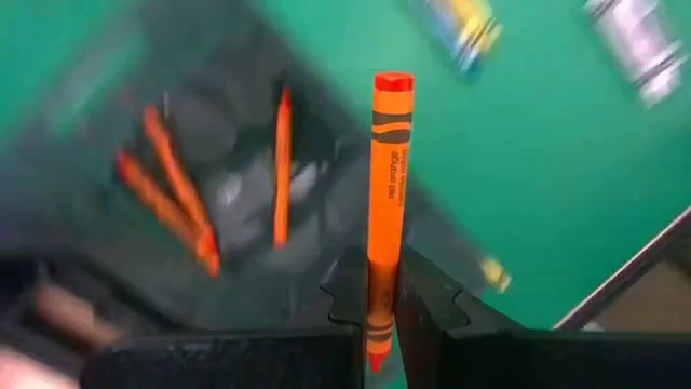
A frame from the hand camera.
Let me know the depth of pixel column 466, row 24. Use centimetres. Approx. 21.5 centimetres
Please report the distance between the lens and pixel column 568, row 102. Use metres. Approx. 0.243 metres
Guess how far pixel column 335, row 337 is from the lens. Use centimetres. Approx. 3.6 centimetres
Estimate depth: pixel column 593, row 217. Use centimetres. Approx. 27.6 centimetres
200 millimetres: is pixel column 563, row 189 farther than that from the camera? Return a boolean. True
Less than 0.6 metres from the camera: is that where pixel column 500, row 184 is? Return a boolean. True
